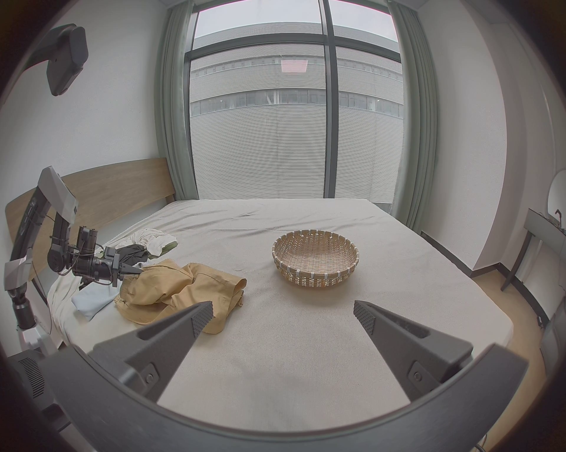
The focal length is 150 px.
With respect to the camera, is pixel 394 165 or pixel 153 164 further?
pixel 394 165

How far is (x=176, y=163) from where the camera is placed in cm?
125.6

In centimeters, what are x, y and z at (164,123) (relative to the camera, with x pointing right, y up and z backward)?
(-115.6, 100.2, -107.1)

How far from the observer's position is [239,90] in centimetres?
112.6

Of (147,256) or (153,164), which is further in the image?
(153,164)

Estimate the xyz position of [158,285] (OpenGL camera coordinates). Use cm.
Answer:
(-30.3, -14.5, -29.5)

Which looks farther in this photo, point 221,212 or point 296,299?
point 221,212

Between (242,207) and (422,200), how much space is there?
1690 mm

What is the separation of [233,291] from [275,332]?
14.2 cm

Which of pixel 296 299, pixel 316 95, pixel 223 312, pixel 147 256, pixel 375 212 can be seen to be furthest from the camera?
pixel 316 95

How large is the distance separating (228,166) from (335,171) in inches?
40.71

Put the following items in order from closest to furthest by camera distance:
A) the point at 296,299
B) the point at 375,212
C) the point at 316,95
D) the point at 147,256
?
the point at 296,299
the point at 147,256
the point at 375,212
the point at 316,95

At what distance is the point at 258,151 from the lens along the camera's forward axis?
136.8cm

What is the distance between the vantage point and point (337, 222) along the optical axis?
2.795 feet

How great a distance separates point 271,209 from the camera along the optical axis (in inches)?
43.43

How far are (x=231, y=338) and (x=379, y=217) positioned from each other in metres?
1.046

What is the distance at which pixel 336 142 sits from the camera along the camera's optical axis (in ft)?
3.918

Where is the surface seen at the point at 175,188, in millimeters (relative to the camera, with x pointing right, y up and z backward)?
(-1118, 398, -1374)

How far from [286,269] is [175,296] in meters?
0.281

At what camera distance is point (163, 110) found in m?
1.007

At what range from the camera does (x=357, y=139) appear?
1.183 metres

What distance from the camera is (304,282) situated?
0.390m

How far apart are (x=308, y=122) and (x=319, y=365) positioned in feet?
5.306
